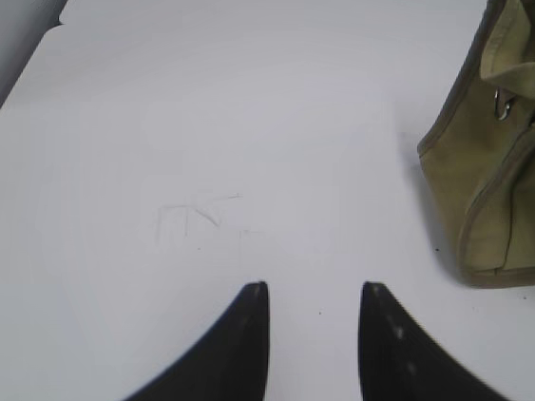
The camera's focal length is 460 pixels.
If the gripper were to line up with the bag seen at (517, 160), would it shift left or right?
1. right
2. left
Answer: 1
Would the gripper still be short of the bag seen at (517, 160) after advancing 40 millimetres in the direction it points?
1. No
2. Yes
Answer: 2
